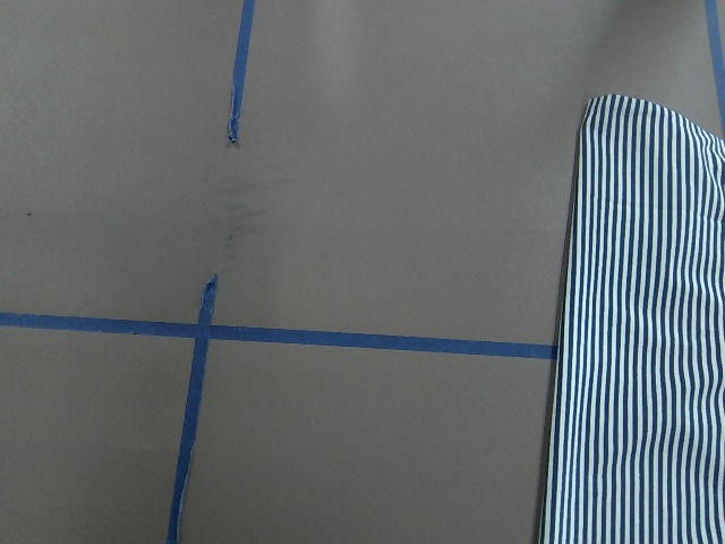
### How much larger is the depth of point (483, 116) than that of point (705, 401), in cm? Round it. Tell me briefly.
The range offset of point (483, 116) beyond point (705, 401) is 6 centimeters.

### What depth does the camera see point (449, 178) at, in cm? Round it. Tell me briefly.
Point (449, 178) is at a depth of 41 centimeters.

### Measure point (705, 401) to point (49, 323), straight line. I need it in cm. Round it. Tell me briefly.
A straight line from point (705, 401) to point (49, 323) would be 47 centimeters long.

### Report the point-to-point distance between point (483, 116) and point (36, 508). I need it in cm. Round it. Tell me briefly.
As the crow flies, point (483, 116) to point (36, 508) is 43 centimeters.

### How far is point (458, 263) from where the picture was taken, in cm? Round it. Tell me briefly.
Point (458, 263) lies at roughly 39 centimeters from the camera.

